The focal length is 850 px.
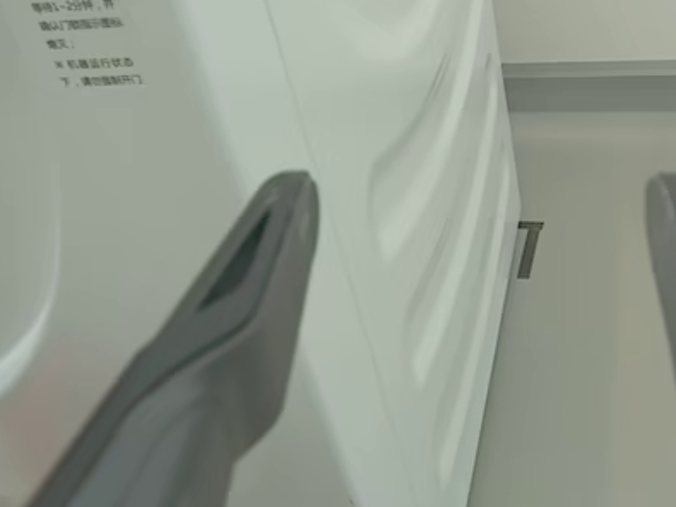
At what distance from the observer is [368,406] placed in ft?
1.410

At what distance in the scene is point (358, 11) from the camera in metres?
0.410

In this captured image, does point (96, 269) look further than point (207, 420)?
Yes

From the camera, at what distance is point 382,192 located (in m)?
0.451

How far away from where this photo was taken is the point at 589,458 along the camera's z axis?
661 mm

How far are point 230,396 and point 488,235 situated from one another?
2.119 ft

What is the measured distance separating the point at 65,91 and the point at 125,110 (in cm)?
2.1

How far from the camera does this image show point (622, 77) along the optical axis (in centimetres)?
94.7

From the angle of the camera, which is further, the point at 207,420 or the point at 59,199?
the point at 59,199

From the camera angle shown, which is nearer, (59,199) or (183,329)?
(183,329)

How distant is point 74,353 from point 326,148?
0.474 ft

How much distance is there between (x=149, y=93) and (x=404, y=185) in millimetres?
226

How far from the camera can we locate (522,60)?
960mm

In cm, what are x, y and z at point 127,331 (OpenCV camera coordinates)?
(-8.9, 3.1, 37.4)

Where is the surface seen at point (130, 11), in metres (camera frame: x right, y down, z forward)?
(-0.065, -0.077, 0.268)

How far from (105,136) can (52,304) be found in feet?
0.333

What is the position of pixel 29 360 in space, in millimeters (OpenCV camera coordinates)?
(-140, 47, 406)

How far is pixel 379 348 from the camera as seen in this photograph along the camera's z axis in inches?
17.49

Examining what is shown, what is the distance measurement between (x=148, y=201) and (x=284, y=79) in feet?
0.228

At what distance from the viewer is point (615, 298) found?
30.81 inches

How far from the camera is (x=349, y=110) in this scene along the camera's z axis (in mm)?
401
